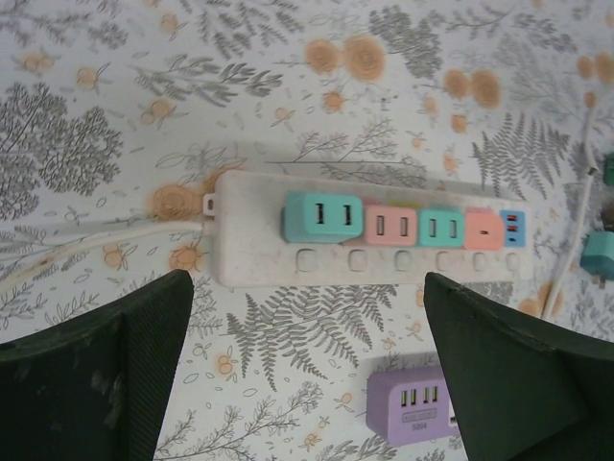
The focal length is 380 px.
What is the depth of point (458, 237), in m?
0.263
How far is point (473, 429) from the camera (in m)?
0.103
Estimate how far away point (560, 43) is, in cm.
43.6
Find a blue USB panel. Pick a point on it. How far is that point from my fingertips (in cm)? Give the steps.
Where the fingertips would meet: pixel (306, 278), depth ≈ 14.9 cm
Blue USB panel: pixel (513, 226), depth ≈ 35.2 cm
Ahead = object depth - fingertip depth = 35.2 - 14.9 = 20.3 cm
Right of the fingertips ≈ 19.7 cm
Down from the fingertips ≈ -2.4 cm
Distance = sqrt(ahead^2 + right^2 + down^2) = sqrt(20.3^2 + 19.7^2 + (-2.4)^2) = 28.4 cm
